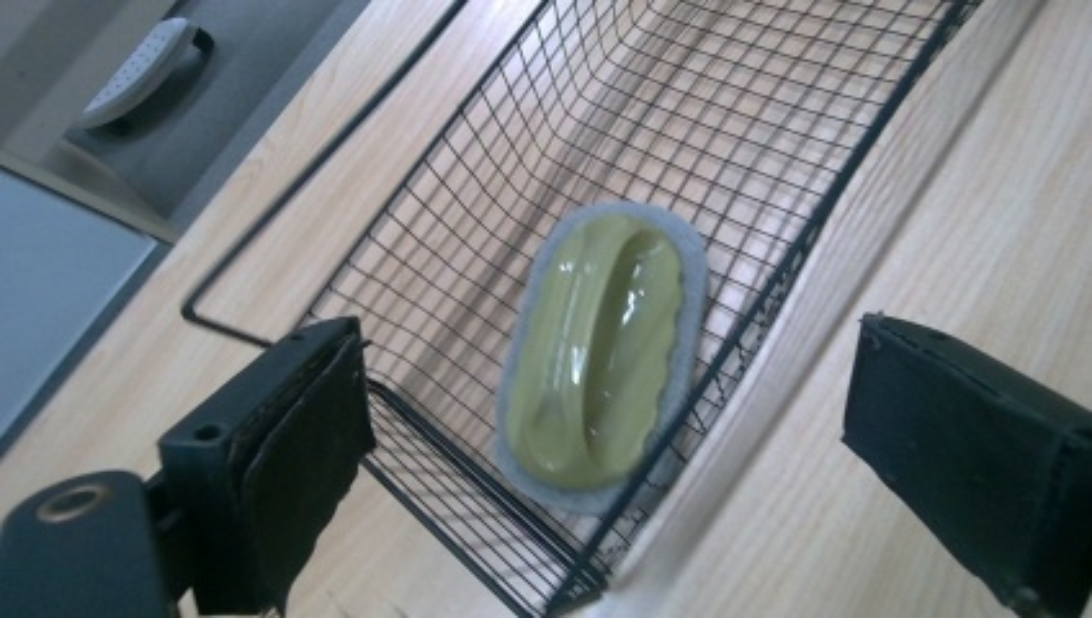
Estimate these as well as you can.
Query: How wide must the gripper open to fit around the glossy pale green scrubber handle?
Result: Around 0.057 metres
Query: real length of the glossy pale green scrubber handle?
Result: Around 0.109 metres
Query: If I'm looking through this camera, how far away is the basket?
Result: Around 0.282 metres
